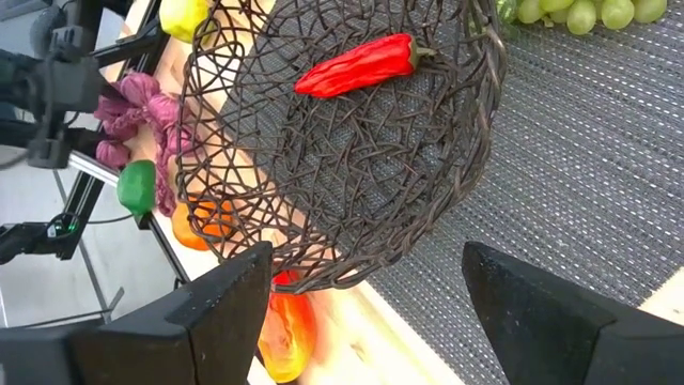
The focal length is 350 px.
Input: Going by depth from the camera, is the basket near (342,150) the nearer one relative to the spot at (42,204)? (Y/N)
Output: Y
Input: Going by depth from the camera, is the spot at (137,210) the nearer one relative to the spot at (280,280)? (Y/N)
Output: N
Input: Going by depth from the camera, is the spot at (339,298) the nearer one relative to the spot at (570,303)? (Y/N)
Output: N
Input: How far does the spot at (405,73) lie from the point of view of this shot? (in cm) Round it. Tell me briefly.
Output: Around 32 cm.
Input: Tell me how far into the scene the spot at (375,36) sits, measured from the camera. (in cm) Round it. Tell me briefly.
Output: Roughly 35 cm.
